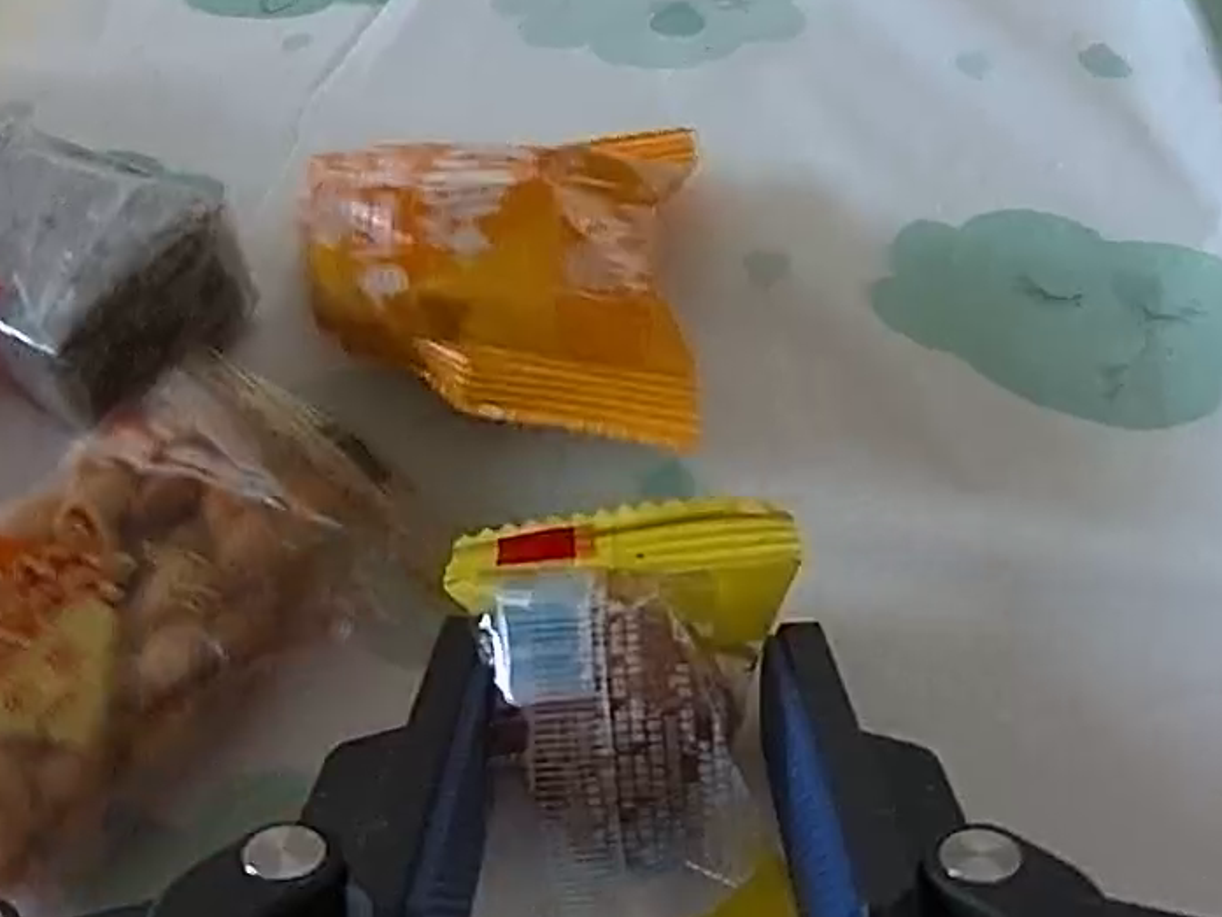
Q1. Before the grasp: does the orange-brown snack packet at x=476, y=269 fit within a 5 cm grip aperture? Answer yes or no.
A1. Yes.

